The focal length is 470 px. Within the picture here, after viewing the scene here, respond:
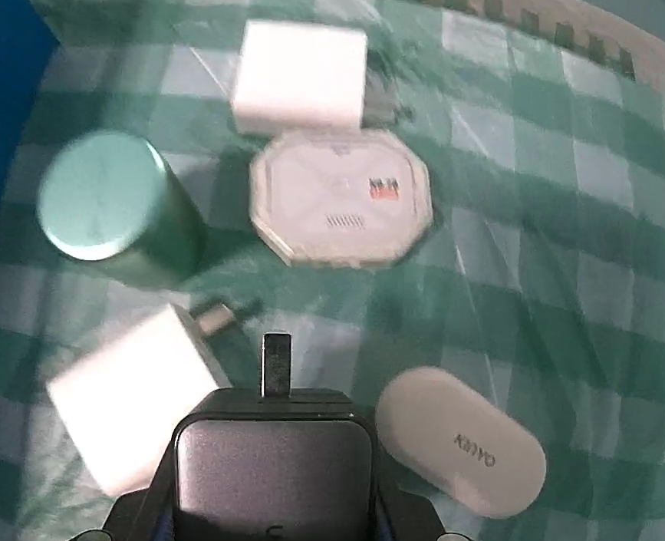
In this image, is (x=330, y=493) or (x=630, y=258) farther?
(x=630, y=258)

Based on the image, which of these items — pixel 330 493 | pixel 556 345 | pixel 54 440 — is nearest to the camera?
pixel 330 493

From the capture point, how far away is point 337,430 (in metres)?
0.09

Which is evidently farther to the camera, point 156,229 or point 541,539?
point 541,539

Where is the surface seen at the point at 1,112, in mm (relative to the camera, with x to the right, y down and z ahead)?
(-149, -80, 172)

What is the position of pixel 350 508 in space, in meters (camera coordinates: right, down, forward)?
(0.004, 0.047, 0.086)

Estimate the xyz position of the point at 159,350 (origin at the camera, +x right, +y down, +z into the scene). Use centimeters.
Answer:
(-5.9, 2.6, 15.1)

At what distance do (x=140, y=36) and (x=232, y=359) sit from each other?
0.550ft

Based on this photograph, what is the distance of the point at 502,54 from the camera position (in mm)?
218

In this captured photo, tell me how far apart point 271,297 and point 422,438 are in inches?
3.14

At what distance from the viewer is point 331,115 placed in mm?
177

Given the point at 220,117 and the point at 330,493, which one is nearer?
the point at 330,493

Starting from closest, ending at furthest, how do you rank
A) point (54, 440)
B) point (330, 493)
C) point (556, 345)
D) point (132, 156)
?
1. point (330, 493)
2. point (132, 156)
3. point (54, 440)
4. point (556, 345)

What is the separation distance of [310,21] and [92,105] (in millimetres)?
112

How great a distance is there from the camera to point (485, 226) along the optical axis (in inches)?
7.83

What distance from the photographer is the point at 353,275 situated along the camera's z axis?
191 mm

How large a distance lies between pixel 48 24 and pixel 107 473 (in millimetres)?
236

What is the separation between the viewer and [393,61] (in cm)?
21.1

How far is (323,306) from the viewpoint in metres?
0.19

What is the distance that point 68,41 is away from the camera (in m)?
0.20

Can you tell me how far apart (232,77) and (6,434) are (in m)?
0.19

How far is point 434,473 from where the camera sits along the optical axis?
156mm

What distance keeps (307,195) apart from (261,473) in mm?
111
